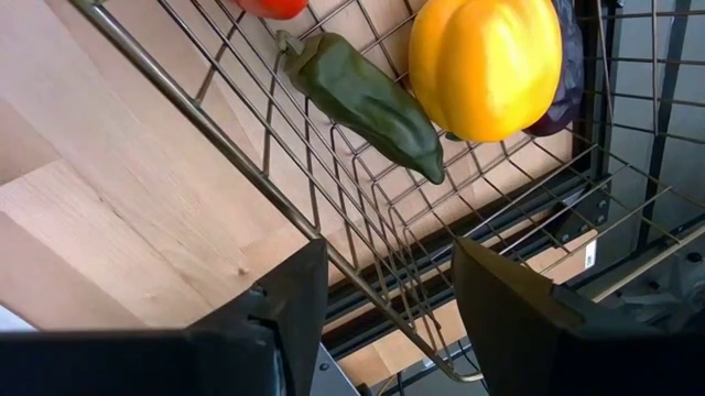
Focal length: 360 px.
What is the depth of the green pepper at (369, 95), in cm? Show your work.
Actual size ≈ 3.5 cm
Endpoints: (344, 125), (386, 76)
Apparent size = √((386 - 344)² + (125 - 76)²) = 65 px
Depth = focal length · actual size / apparent size = 360 · 3.5 / 65 = 19.4 cm
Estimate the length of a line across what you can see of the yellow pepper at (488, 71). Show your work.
Actual size ≈ 8.6 cm
Endpoints: (408, 71), (561, 71)
Apparent size = 561 - 408 = 153 px
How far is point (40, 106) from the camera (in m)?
0.185
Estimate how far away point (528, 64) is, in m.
0.181
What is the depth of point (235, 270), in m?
0.271
